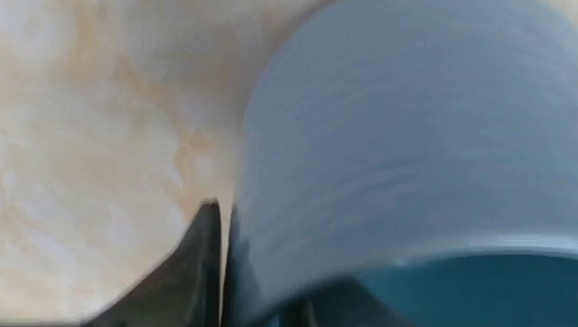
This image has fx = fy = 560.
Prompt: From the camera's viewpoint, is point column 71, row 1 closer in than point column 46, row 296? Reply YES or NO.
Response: YES

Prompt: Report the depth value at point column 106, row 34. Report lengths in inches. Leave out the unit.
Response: 6.1

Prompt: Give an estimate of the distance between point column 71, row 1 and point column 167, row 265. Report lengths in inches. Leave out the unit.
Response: 3.5

